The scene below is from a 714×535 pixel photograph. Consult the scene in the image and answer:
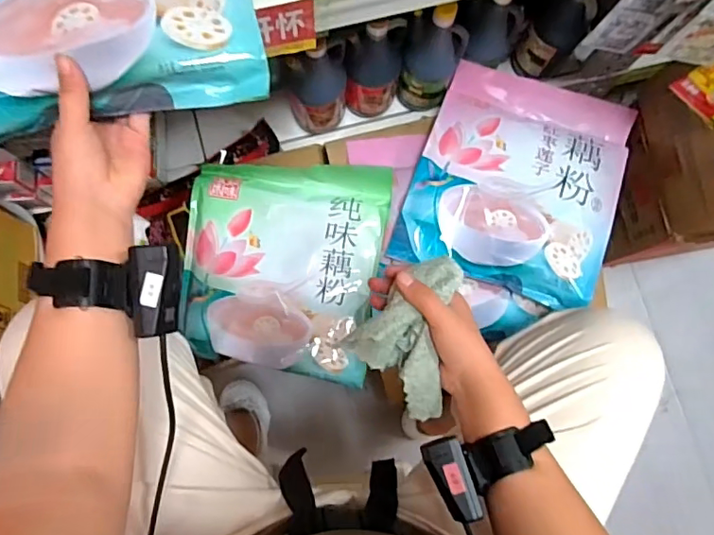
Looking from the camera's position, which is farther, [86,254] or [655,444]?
[655,444]

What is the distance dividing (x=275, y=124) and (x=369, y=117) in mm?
154

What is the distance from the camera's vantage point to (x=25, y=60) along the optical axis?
0.418 meters

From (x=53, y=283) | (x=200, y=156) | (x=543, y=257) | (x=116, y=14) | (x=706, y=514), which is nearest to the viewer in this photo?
(x=53, y=283)

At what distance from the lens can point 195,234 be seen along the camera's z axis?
29.91 inches

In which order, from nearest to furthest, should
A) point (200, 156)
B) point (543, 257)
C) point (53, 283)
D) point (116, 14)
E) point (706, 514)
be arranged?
point (53, 283)
point (116, 14)
point (543, 257)
point (200, 156)
point (706, 514)

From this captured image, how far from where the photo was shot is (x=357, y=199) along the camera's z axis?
0.737 m

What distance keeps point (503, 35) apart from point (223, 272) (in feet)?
1.686

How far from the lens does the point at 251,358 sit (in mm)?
752

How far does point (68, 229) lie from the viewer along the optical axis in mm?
396

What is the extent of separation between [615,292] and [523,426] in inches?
27.02

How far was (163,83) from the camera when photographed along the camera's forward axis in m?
0.440

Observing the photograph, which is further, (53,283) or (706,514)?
(706,514)

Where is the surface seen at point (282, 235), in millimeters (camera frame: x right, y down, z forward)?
(-106, -44, 741)

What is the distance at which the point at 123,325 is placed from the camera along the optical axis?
15.77 inches

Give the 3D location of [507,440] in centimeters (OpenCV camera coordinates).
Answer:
(12.7, 14.6, 44.9)

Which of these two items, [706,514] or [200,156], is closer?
[200,156]

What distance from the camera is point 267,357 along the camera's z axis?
0.746 meters

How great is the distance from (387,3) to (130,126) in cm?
28.8

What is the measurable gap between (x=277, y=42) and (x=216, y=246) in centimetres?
30.6

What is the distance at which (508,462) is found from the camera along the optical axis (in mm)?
445

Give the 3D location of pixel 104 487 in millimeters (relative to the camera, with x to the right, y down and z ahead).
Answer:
(-166, 144, 344)

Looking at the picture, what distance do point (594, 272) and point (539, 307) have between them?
8.8 centimetres
